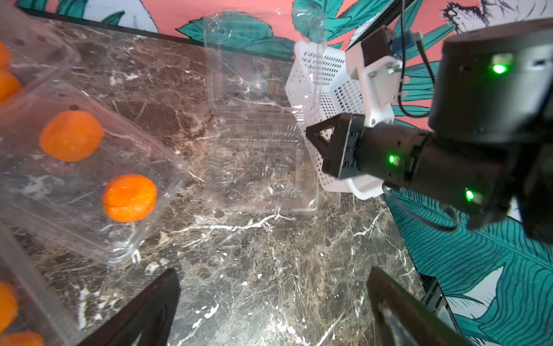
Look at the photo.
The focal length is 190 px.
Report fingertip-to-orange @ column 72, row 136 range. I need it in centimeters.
~27.0 centimeters
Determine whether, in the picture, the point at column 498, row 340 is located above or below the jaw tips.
below
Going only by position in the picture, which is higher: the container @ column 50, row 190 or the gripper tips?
the container @ column 50, row 190
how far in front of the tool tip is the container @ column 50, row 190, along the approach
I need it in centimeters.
~13.5 centimeters
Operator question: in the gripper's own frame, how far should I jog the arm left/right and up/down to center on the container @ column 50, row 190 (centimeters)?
26.7 centimeters left, 4.1 centimeters down
